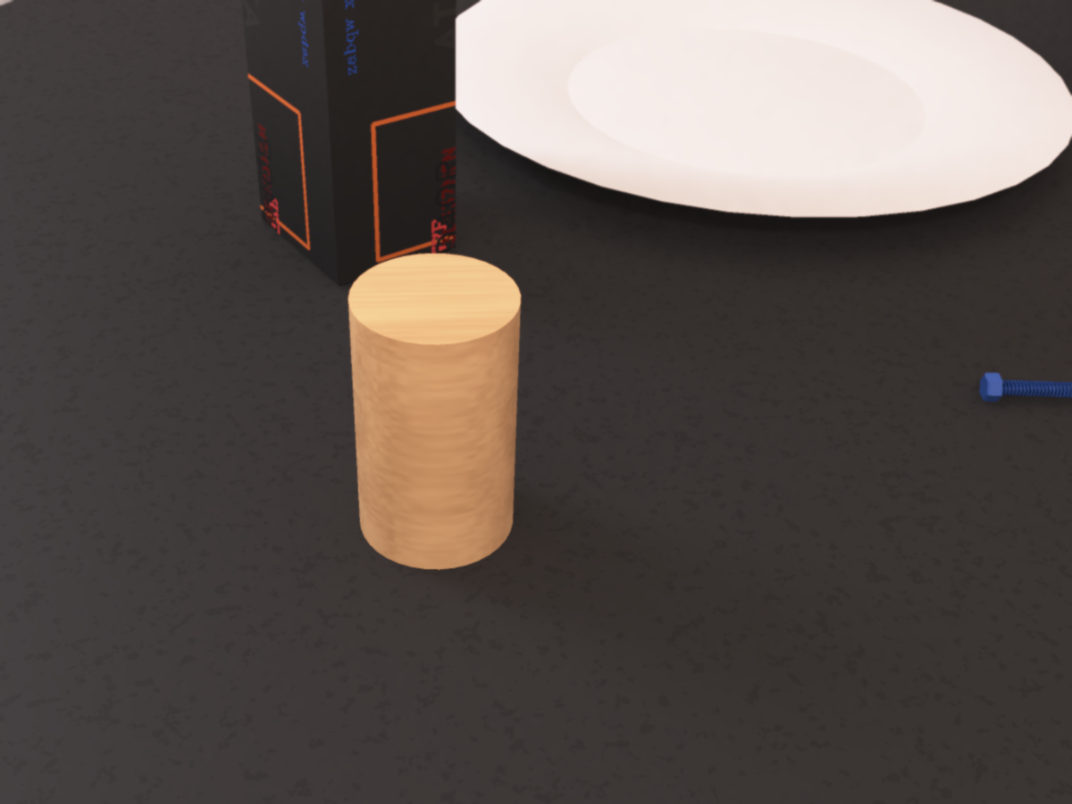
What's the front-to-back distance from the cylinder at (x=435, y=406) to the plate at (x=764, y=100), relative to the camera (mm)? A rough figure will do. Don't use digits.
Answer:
Two hundred eighteen millimetres.
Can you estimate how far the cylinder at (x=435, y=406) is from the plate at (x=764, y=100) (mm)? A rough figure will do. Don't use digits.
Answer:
Two hundred sixty-three millimetres.
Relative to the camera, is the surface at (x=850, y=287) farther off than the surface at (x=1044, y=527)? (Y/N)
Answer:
Y.
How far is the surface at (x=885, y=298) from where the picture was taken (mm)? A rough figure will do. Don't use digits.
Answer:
Three hundred eighty millimetres.
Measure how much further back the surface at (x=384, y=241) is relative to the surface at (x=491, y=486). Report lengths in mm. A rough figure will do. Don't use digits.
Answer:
Ninety-seven millimetres.
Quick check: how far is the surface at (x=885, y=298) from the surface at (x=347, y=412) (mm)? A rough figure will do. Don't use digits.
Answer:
One hundred fifty-six millimetres.
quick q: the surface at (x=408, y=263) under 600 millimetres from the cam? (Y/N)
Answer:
Y.
